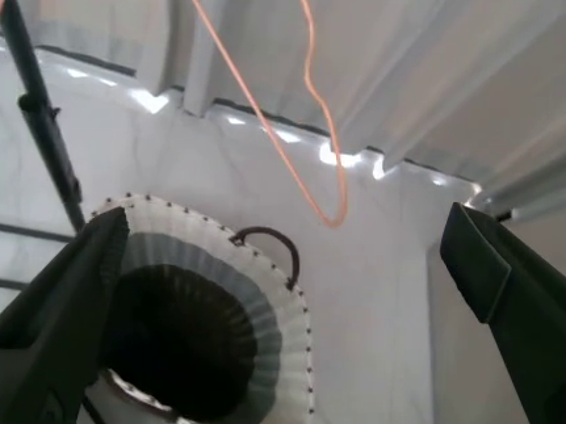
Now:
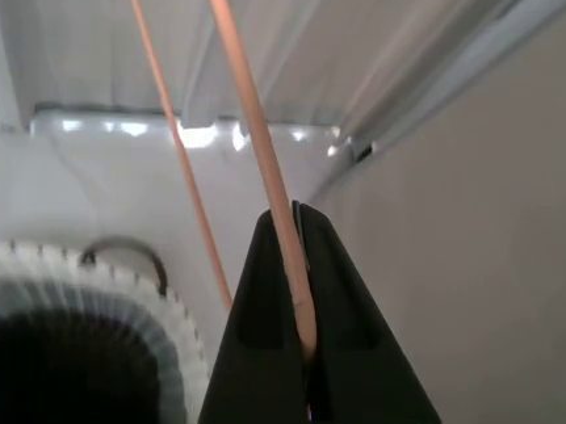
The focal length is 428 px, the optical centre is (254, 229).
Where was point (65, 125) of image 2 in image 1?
[231, 120]
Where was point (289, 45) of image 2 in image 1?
[457, 97]
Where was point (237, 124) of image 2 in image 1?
[381, 157]
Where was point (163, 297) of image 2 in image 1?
[288, 290]
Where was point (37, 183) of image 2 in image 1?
[197, 164]
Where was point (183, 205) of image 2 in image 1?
[311, 217]
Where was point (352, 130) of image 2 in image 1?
[495, 192]
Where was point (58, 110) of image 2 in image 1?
[229, 107]
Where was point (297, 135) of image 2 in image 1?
[436, 182]
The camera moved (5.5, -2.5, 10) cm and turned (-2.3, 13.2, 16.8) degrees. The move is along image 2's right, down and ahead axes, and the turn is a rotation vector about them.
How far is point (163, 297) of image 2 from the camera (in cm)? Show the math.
In image 1: (288, 290)
Lens distortion: small
Corrected for the turn = (288, 290) rotated by (2.3, -13.2, -16.8) degrees = (204, 275)
Disparity in x = 204 - 163 = 41 px
Pixels from centre = 204 - 254 = -50 px
Depth = (focal length · move right - pixels from centre · move ahead) / disparity = (428 · 5.5 - (-50) · 10) / 41 = (2354 - (-500)) / 41 = 2854 / 41 = 69.6 cm
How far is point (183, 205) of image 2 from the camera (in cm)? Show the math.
In image 1: (311, 217)
Lens distortion: small
Corrected for the turn = (311, 217) rotated by (2.3, -13.2, -16.8) degrees = (205, 198)
Disparity in x = 205 - 183 = 22 px
Pixels from centre = 205 - 254 = -49 px
Depth = (focal length · move right - pixels from centre · move ahead) / disparity = (428 · 5.5 - (-49) · 10) / 22 = (2354 - (-490)) / 22 = 2844 / 22 = 129.3 cm
